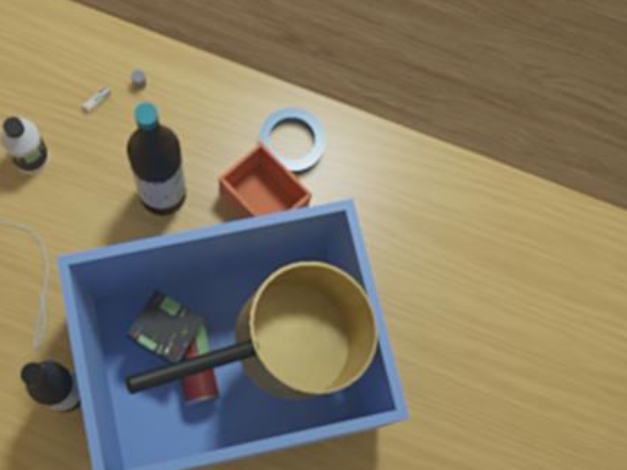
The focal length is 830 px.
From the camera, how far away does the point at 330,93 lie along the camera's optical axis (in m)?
2.20

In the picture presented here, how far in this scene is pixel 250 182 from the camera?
52.97 inches

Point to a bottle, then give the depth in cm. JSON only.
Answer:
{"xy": [23, 145], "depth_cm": 122.6}

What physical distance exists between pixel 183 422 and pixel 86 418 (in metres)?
0.24

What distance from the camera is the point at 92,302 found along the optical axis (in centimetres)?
123.5

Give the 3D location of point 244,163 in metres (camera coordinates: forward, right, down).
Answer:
(1.297, -0.108, -0.112)

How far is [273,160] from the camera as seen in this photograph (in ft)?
4.24

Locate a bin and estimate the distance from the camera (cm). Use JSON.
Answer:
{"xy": [261, 186], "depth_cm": 134.5}

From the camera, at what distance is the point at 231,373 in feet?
4.11

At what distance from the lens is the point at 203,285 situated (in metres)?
1.29

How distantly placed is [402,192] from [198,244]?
40.6 cm

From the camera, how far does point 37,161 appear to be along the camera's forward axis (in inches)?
50.36

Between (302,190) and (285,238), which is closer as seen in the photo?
(285,238)

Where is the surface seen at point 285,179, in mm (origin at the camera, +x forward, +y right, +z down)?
(1313, -45, -88)

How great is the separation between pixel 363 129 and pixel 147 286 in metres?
0.44

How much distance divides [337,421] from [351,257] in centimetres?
27.6

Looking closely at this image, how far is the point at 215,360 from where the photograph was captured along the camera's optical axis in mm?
983

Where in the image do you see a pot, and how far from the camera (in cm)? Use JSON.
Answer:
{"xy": [293, 337], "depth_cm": 113.1}
